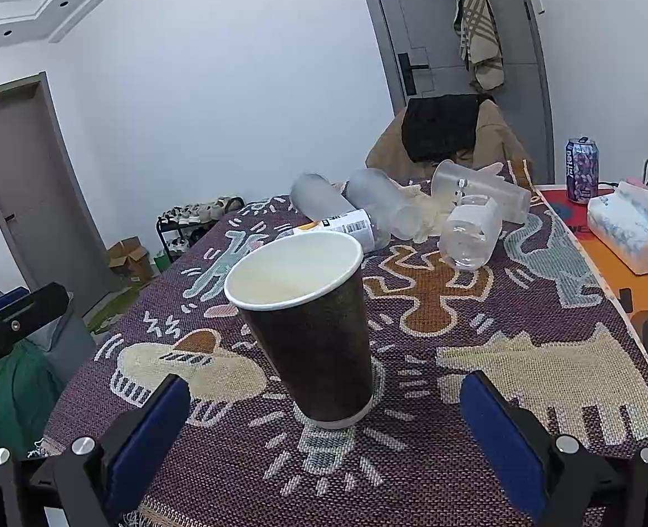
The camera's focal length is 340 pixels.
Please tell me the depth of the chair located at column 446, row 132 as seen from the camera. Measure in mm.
997 millimetres or so.
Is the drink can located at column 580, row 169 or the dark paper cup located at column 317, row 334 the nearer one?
The dark paper cup is closest.
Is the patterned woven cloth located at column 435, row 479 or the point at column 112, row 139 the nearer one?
Going with the patterned woven cloth located at column 435, row 479.
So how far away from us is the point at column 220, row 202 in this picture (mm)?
2008 millimetres, roughly.
